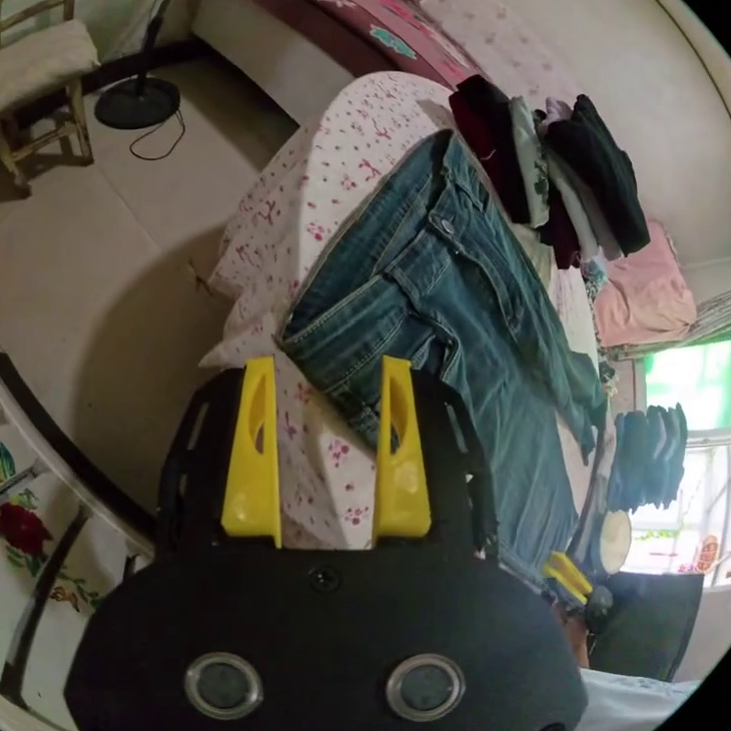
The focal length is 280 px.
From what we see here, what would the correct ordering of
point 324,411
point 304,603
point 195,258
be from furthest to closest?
point 195,258
point 324,411
point 304,603

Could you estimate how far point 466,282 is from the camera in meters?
0.306

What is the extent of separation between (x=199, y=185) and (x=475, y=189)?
1.052 m

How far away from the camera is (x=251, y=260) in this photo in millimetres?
319

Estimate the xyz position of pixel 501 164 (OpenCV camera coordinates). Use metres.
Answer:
(0.267, -0.370, 0.420)

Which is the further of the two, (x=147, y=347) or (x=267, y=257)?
(x=147, y=347)

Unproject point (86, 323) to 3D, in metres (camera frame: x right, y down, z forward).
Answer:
(-0.881, -0.132, 0.607)

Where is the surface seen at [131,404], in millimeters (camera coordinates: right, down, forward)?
(-740, 129, 697)

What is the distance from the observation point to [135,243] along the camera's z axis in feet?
2.320

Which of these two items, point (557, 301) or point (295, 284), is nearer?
point (295, 284)

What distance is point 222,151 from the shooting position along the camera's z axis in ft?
2.949

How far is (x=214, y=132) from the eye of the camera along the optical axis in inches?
34.31

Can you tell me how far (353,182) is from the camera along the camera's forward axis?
0.240 meters

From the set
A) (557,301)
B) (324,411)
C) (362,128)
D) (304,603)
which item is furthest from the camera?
(557,301)

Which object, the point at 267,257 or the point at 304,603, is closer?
the point at 304,603

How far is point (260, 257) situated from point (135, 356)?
74.9cm

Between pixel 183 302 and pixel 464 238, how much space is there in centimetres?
90.1

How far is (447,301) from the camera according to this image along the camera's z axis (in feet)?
0.897

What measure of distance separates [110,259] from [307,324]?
0.988 m

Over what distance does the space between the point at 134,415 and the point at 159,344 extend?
248 mm

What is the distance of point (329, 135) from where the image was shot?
0.755 feet

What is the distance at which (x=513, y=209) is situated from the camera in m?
0.461

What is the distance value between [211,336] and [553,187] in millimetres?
1053
